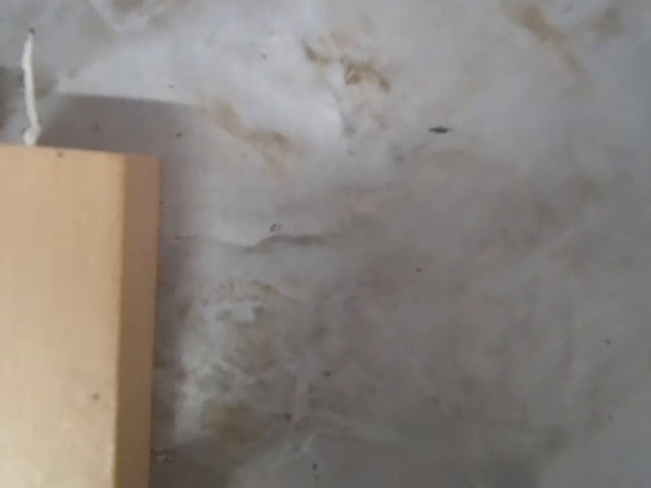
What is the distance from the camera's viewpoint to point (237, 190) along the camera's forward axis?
95 millimetres

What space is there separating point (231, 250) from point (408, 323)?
35 mm

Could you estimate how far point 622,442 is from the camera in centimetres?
9.3

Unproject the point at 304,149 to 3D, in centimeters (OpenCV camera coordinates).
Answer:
(-0.4, -1.6, 9.3)

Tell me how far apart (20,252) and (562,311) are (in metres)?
0.093

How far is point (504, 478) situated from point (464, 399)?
16 mm

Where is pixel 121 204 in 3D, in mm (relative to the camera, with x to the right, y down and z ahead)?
(-32, -6, 83)

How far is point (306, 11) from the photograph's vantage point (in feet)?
0.295

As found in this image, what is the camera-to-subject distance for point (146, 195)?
0.090 m

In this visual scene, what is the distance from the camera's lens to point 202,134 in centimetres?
9.4

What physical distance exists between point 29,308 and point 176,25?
2.00 inches

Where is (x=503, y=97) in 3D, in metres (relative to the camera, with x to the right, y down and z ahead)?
(0.031, -0.024, 0.089)

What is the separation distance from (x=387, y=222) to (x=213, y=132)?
0.114 feet

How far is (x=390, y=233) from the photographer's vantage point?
0.305 ft

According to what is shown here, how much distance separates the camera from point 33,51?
0.312 ft

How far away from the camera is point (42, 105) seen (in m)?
0.096

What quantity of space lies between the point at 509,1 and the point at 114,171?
71 mm

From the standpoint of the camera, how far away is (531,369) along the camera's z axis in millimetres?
93
